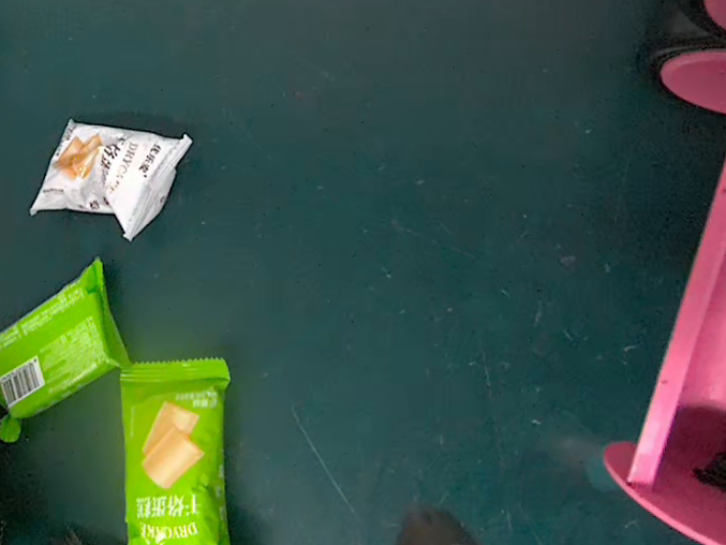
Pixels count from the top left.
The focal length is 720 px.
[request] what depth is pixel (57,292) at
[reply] Close to 354 millimetres.
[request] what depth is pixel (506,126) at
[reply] Close to 350 millimetres.
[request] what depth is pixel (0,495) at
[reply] Close to 341 millimetres.
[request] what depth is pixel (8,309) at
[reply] Close to 356 millimetres.
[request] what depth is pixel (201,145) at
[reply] Close to 362 millimetres.
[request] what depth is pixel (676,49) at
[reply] Close to 302 millimetres.
